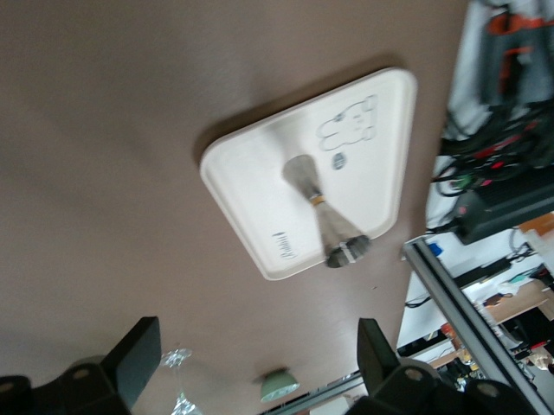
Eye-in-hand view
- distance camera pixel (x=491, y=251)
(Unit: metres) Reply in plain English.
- The camera sees pixel (x=491, y=251) at a depth of 0.927 metres.
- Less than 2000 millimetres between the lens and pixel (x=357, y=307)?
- Yes.
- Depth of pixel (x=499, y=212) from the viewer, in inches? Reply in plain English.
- The distance between the lens and pixel (x=499, y=212) is 21.6 inches.
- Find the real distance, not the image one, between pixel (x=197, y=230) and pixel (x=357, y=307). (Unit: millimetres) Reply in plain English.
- A string stretched from pixel (x=197, y=230) to pixel (x=357, y=307) would measure 583 millimetres.
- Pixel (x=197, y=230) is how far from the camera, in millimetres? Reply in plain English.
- The range from the camera to pixel (x=197, y=230) is 392 millimetres.
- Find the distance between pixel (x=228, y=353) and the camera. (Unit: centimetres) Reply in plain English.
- Pixel (x=228, y=353) is at a depth of 76.8 centimetres.
